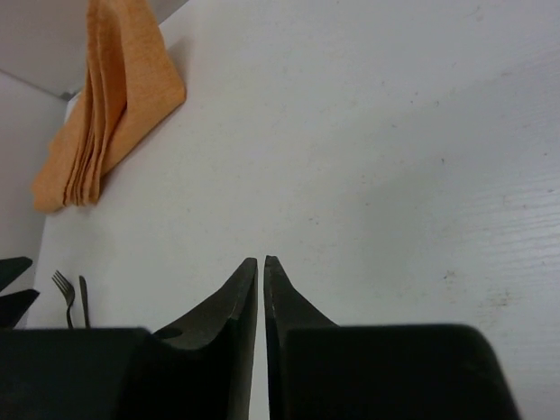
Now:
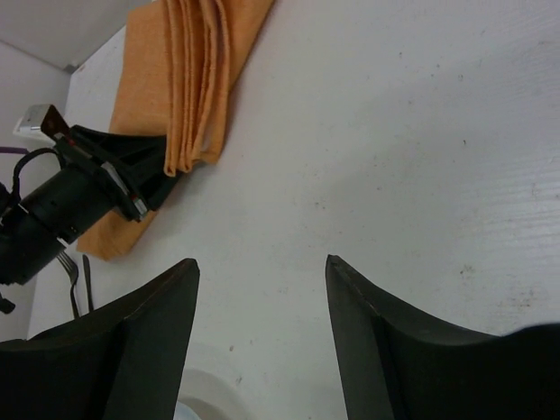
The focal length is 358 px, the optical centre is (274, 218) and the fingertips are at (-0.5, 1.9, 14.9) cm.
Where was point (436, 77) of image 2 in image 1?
[415, 103]
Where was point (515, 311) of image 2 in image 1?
[493, 310]
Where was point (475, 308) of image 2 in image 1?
[458, 309]
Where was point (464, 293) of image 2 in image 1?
[448, 296]
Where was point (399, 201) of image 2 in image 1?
[386, 214]
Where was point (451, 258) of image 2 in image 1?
[436, 265]
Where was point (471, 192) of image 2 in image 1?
[450, 205]
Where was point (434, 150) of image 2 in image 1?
[416, 167]
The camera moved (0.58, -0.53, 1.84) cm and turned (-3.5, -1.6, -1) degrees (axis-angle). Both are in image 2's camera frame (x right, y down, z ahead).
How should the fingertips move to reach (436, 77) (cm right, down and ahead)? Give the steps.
Match in image 1: (415, 103)
Lens distortion: small
Corrected for the turn = (415, 103) rotated by (3.5, 1.6, 1) degrees = (432, 80)
Disparity in x = 432 - 436 = -4 px, too small to triangulate
Estimated depth: about 22.1 cm
Right of the camera: about 10.2 cm
Down from the camera: about -8.8 cm
From the fingertips = (right, down, depth) - fingertips = (10.2, -8.8, 22.1) - (-0.5, 1.9, 14.9) = (10.7, -10.7, 7.2) cm
Between the fingers? no
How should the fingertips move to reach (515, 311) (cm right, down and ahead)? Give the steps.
Match in image 1: (493, 310)
Lens distortion: small
Corrected for the turn = (493, 310) rotated by (3.5, 1.6, 1) degrees = (502, 292)
Disparity in y = 292 - 311 = -19 px
Pixels from centre = 292 - 218 = 74 px
Depth = (focal length * move down - pixels from centre * move ahead) / disparity = (358 * (-0.53) - 74 * 1.84) / (-19) = (-189.74 - 136.16) / (-19) = -325.9 / (-19) = 17.2 cm
Right of the camera: about 11.8 cm
Down from the camera: about 4.5 cm
From the fingertips = (right, down, depth) - fingertips = (11.8, 4.5, 17.2) - (-0.5, 1.9, 14.9) = (12.3, 2.6, 2.3) cm
Between the fingers? no
